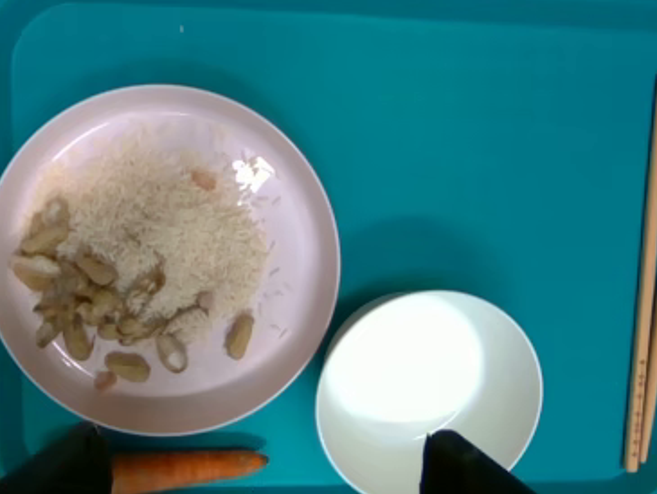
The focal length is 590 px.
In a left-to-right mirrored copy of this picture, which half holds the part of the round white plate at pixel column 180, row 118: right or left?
right
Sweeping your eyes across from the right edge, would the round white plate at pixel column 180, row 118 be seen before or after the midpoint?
after
